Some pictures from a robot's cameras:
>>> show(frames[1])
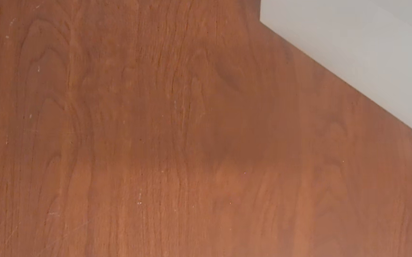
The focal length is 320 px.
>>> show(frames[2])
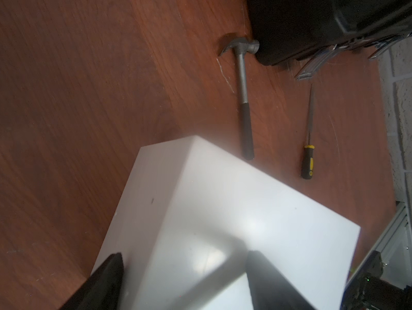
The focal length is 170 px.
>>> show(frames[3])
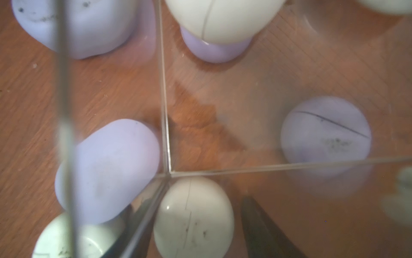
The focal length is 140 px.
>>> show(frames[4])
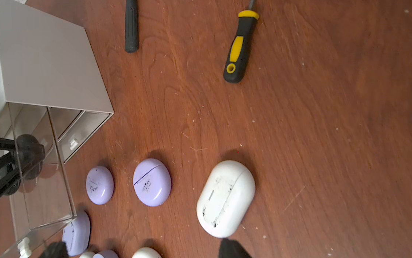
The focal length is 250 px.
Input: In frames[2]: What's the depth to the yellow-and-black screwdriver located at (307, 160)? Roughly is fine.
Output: 35 centimeters
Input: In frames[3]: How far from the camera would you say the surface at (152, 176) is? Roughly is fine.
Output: 8 centimeters
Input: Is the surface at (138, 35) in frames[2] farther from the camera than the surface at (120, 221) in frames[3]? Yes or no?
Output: yes
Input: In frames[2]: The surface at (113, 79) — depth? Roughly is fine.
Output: 18 centimeters
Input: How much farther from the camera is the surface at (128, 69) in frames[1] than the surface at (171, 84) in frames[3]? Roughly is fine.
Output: 20 centimeters
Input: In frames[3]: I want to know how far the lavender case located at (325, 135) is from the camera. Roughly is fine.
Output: 9 centimeters
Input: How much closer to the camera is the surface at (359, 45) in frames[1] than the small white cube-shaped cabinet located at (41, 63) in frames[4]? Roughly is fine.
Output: 5 centimeters
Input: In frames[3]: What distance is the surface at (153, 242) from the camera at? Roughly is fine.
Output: 9 centimeters
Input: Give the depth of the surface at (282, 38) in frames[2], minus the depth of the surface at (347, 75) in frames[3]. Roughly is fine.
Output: 14 centimeters
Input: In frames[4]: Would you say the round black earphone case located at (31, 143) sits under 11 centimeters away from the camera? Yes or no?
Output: no
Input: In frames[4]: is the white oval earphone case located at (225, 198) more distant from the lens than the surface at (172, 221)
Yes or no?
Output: no
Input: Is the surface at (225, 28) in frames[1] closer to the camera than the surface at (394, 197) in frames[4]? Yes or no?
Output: no
